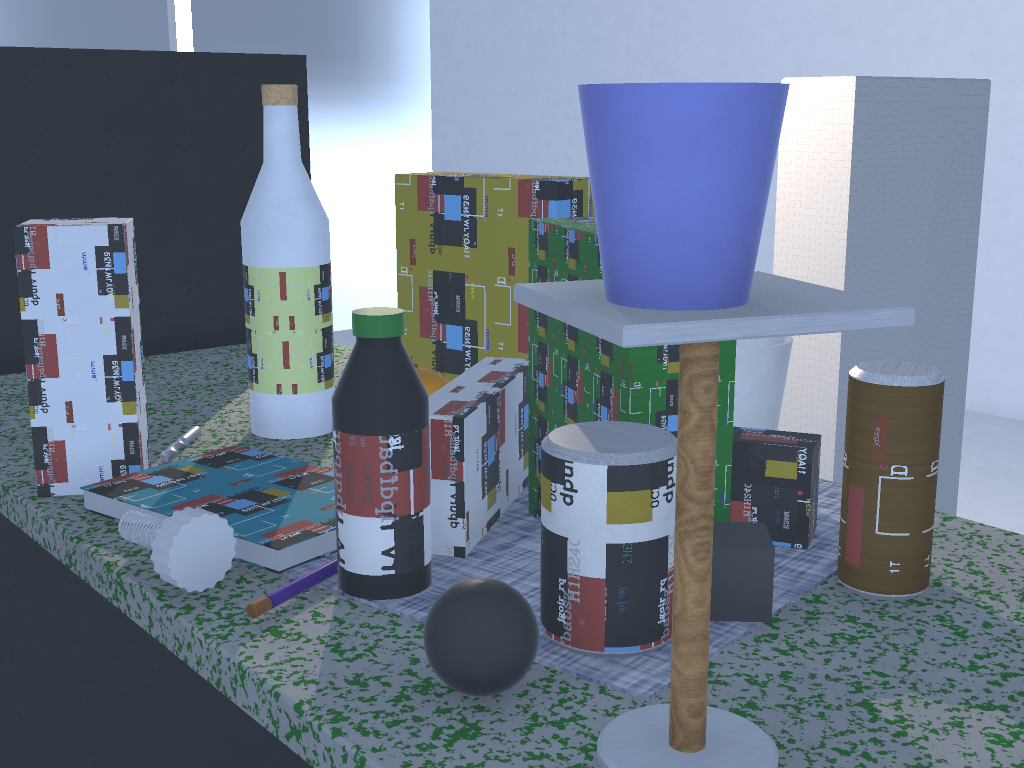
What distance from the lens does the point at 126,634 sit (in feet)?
4.84

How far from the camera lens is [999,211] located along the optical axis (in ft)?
13.82

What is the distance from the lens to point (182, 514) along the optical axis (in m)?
0.72

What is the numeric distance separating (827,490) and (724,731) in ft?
1.31

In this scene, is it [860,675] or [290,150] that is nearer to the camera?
[860,675]

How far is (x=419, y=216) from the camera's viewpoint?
3.502 feet

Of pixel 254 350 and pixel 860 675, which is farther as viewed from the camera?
pixel 254 350

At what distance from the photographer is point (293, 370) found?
41.57 inches

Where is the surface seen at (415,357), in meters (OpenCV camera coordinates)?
(-0.087, -0.024, 1.100)

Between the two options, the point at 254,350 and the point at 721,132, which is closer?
the point at 721,132

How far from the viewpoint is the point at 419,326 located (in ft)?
3.58

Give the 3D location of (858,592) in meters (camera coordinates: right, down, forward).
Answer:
(0.204, 0.123, 0.720)

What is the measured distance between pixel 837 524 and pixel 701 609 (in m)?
0.35

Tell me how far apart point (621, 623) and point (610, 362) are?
0.523ft

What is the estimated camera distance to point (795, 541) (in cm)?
79.2

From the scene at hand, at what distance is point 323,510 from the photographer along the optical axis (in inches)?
32.27

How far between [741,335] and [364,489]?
1.039 feet
